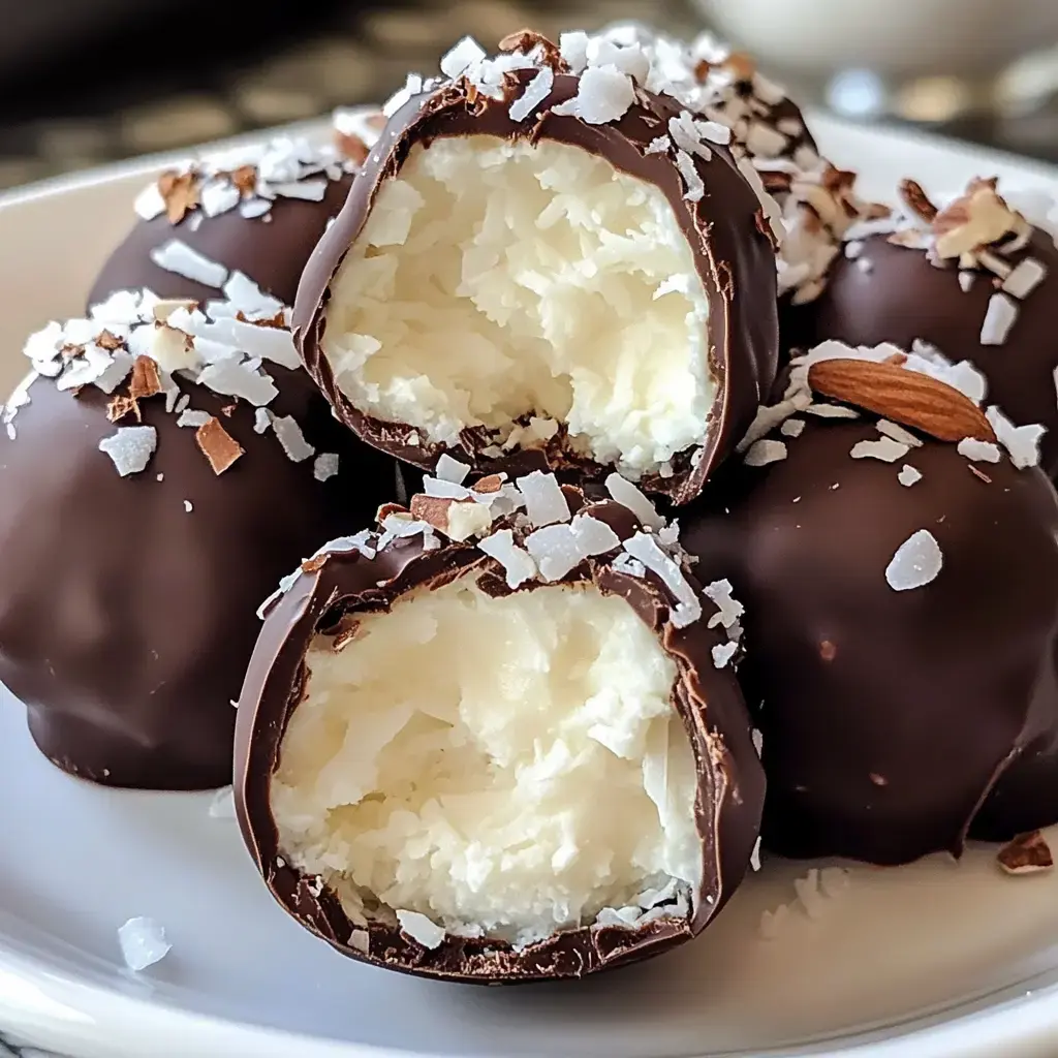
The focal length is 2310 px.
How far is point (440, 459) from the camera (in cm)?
17.6
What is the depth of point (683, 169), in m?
0.168
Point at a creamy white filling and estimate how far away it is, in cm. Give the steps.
Position in the image: (493, 767)
Edge pixels: (283, 751), (693, 780)
Span in pixels = √((693 - 283)² + (780 - 751)²) = 411 px
Actual span ≈ 3.0 cm
Depth = focal length × actual span / span in pixels = 2310 × 3.0 / 411 = 16.9 cm
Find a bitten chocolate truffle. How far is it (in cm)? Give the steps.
Position in the image: (485, 774)
Edge pixels: (239, 774), (743, 706)
Span in pixels = √((743 - 239)² + (774 - 706)²) = 509 px
Actual span ≈ 3.6 cm
Depth = focal length × actual span / span in pixels = 2310 × 3.6 / 509 = 16.3 cm
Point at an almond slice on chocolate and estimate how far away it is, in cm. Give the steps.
Position in the image: (901, 397)
Edge pixels: (810, 367), (995, 433)
Span in pixels = √((995 - 810)² + (433 - 367)²) = 196 px
Actual span ≈ 1.6 cm
Depth = focal length × actual span / span in pixels = 2310 × 1.6 / 196 = 18.9 cm
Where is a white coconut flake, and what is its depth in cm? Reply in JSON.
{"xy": [666, 577], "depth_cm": 16.2}
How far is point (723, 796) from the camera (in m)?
0.160
